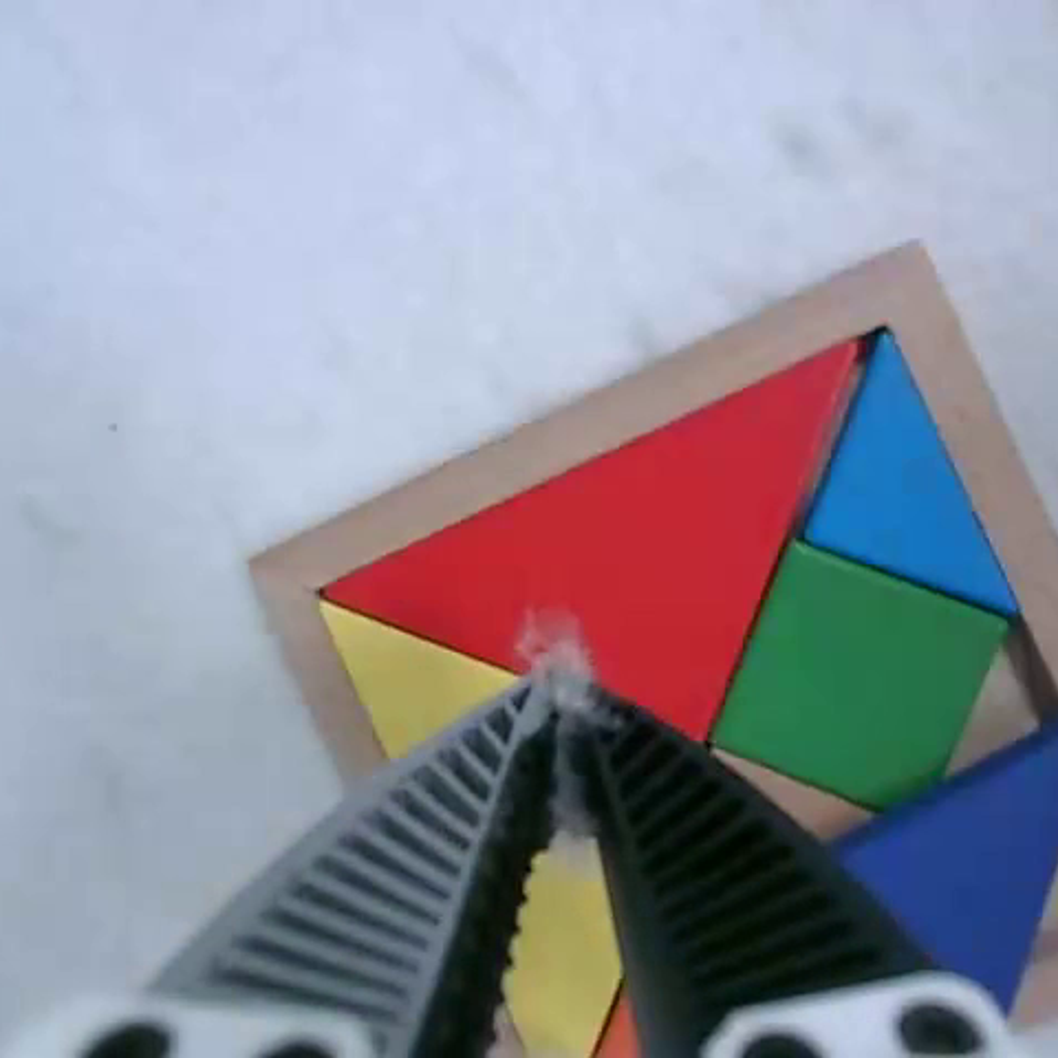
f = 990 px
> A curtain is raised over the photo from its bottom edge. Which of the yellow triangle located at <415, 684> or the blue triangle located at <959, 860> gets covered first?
the blue triangle
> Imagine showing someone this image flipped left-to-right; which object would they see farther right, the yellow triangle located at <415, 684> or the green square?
the yellow triangle
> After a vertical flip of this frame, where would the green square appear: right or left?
right
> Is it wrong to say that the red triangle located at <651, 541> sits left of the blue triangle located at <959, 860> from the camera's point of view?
no
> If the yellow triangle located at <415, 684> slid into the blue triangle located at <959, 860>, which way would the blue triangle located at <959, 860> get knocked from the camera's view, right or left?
right
